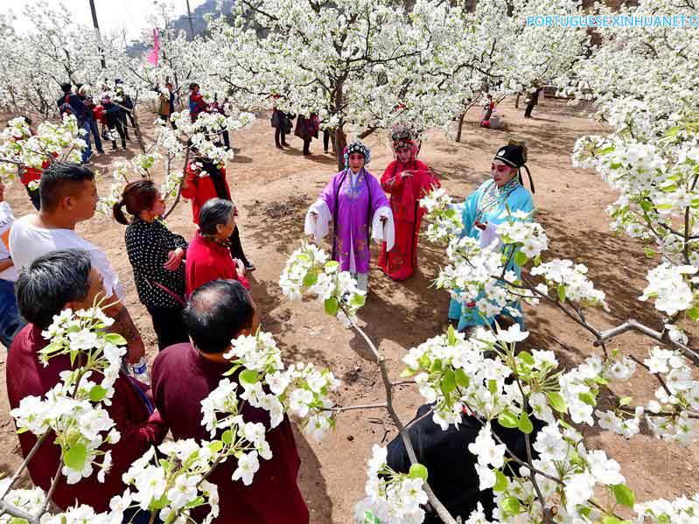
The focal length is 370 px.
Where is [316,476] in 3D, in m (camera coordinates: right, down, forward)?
(-0.28, 1.77, 3.05)

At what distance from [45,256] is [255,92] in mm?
5386

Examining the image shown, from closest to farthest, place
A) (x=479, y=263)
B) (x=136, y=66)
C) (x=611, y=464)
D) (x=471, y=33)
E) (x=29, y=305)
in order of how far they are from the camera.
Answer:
(x=611, y=464)
(x=29, y=305)
(x=479, y=263)
(x=471, y=33)
(x=136, y=66)

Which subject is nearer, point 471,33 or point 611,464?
point 611,464

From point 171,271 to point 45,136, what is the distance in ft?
5.78

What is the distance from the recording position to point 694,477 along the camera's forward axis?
3.14m

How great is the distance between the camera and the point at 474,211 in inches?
161

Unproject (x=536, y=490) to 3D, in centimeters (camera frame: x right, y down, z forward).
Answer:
(58, 71, 117)

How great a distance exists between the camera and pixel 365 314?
490cm

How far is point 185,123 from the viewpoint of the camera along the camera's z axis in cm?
390

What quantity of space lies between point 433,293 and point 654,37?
28.7ft

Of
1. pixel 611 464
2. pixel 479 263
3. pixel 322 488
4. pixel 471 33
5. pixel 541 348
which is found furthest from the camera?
pixel 471 33

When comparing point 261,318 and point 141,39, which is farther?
point 141,39

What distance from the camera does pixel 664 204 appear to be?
5.57 ft

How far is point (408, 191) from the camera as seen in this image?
17.1ft

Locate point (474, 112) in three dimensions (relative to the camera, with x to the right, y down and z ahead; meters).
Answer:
(6.41, -7.70, 19.28)

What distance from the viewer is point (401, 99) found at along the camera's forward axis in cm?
557

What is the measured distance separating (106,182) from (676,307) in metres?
11.7

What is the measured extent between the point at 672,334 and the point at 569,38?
597 inches

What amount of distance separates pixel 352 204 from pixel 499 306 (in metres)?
2.59

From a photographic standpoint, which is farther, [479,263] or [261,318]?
[261,318]

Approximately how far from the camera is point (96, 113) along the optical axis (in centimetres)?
1143

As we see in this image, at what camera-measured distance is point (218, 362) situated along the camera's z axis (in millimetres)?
1679
